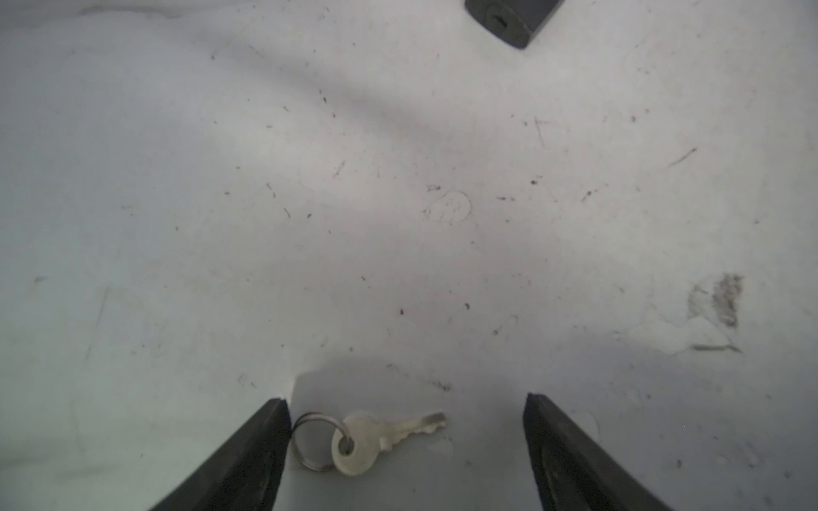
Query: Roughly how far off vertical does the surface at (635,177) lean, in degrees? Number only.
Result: 90
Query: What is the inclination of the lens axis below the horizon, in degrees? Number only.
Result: 83
